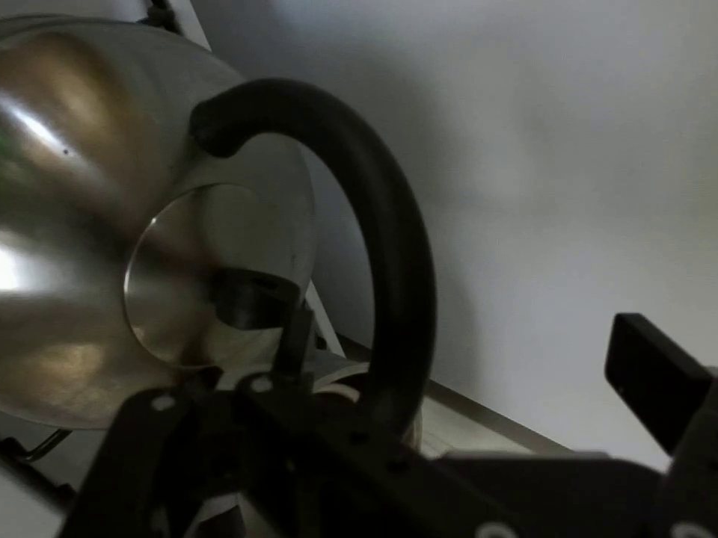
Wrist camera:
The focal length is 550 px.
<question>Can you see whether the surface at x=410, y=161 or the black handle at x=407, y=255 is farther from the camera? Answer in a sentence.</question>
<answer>When the surface at x=410, y=161 and the black handle at x=407, y=255 are compared by camera distance, the farther is the surface at x=410, y=161.</answer>
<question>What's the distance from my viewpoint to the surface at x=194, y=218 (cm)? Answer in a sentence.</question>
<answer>Relative to the camera, the surface at x=194, y=218 sits at a depth of 20 centimetres.</answer>
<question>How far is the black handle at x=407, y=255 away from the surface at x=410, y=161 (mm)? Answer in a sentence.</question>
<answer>The estimated distance from the surface at x=410, y=161 to the black handle at x=407, y=255 is 309 millimetres.</answer>
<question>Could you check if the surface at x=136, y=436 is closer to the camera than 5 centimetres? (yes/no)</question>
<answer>no</answer>
